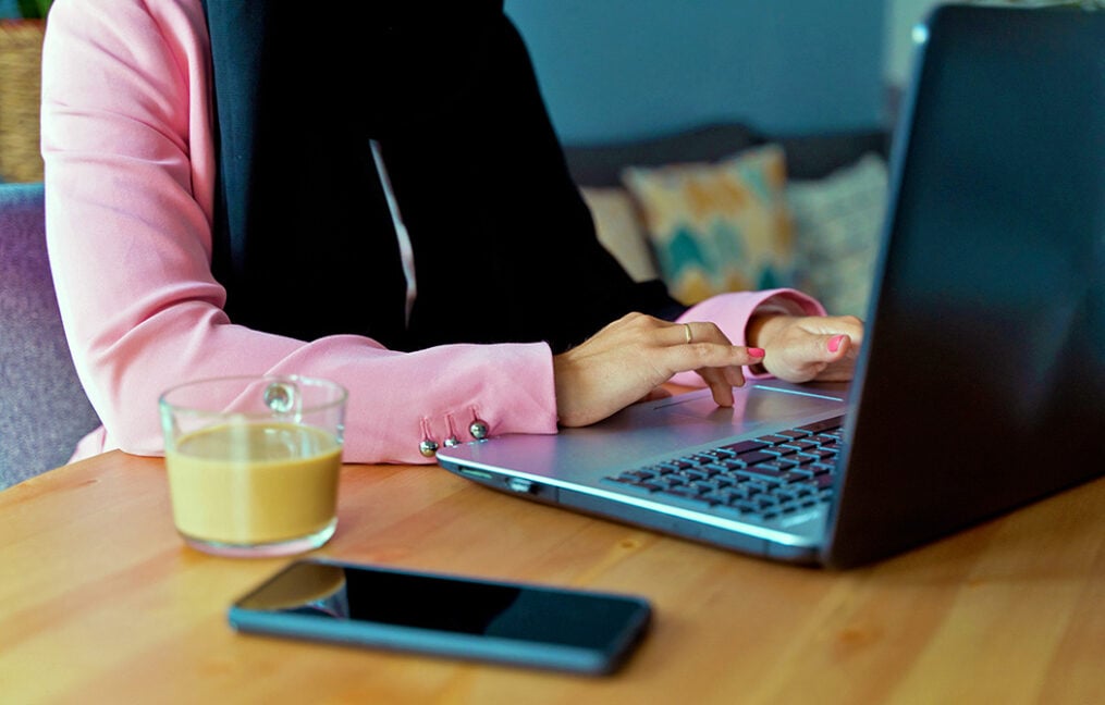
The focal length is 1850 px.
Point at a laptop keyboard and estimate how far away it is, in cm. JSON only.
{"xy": [748, 474], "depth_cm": 80.4}
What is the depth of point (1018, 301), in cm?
75.3
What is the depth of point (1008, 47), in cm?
69.8
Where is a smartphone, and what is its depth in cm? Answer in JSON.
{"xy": [447, 615], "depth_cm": 68.9}
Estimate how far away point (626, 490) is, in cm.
79.7
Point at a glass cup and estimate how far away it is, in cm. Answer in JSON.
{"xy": [254, 462], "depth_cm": 75.3}
